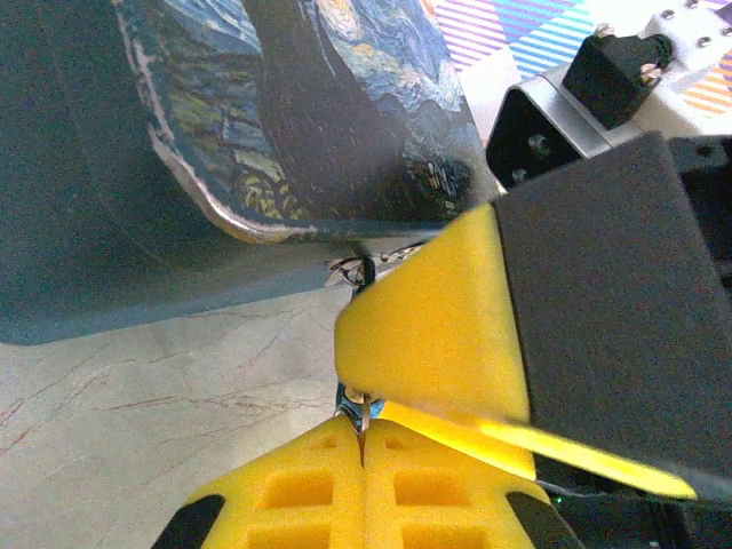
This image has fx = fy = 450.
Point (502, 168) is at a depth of 16.7 centimetres.
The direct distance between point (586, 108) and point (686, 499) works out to 10.9 centimetres.
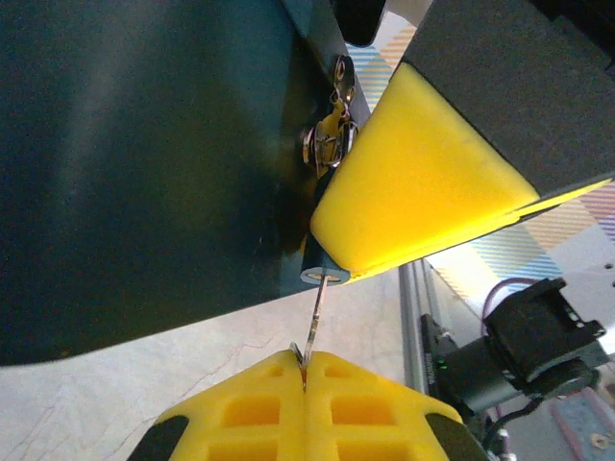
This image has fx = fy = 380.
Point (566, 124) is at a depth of 7.2 centimetres.
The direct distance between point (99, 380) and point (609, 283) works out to 37.2 centimetres.
